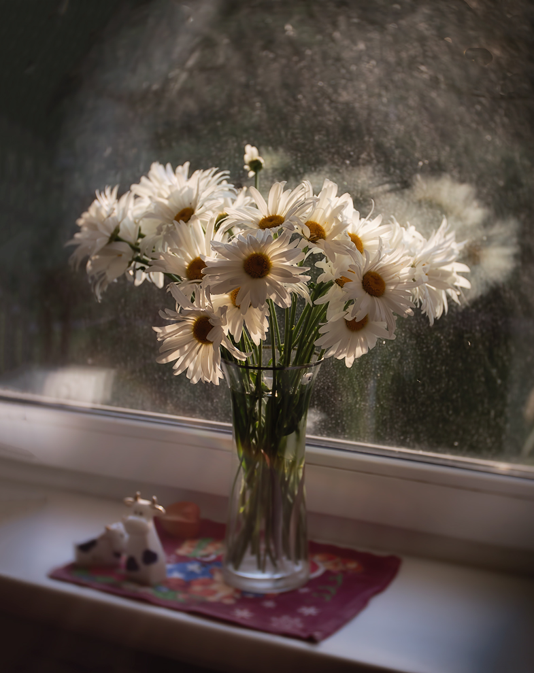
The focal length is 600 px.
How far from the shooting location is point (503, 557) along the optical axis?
0.74 meters

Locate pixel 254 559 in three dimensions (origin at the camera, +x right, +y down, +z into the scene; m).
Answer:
(-0.01, 0.25, 0.68)

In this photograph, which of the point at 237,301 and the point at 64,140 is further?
the point at 64,140

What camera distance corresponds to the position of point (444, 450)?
2.58 feet

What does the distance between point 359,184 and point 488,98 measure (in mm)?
185

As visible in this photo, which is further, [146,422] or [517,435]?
[146,422]

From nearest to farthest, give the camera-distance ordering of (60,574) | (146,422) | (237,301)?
(237,301), (60,574), (146,422)

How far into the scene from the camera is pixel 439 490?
0.76 metres

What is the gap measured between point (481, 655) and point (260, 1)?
0.86 m

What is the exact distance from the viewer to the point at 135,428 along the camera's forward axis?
0.93 meters

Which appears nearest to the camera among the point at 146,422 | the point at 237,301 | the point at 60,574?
the point at 237,301

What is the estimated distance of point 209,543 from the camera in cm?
80

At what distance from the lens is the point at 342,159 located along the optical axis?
2.63ft

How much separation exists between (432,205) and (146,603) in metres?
0.59

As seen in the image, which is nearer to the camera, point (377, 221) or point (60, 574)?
point (377, 221)

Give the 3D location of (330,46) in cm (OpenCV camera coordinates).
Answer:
(9, -39, 82)

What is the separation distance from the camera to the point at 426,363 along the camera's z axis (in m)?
0.78

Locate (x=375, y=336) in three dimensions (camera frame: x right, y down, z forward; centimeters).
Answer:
(10, 0, 58)

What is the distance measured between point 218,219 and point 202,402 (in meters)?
0.34

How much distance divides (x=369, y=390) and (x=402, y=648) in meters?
0.31

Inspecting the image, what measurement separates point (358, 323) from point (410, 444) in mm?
283

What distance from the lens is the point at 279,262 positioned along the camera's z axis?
0.55 meters

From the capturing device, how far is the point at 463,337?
2.53ft
